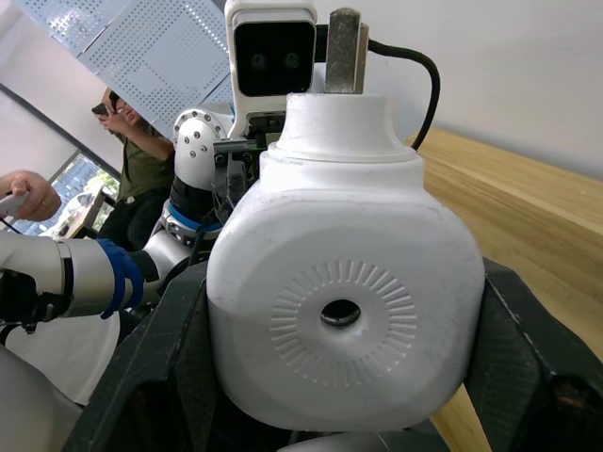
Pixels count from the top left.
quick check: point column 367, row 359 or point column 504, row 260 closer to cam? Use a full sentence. When point column 367, row 359 and point column 504, row 260 are compared by distance to the camera, the closer is point column 367, row 359.
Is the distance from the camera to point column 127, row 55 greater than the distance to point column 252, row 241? yes
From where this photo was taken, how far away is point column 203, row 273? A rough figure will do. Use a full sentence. Measured from the camera, point column 203, row 273 is 8 cm away.
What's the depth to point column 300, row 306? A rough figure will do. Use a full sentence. Looking through the camera, point column 300, row 306 is about 7 cm away.
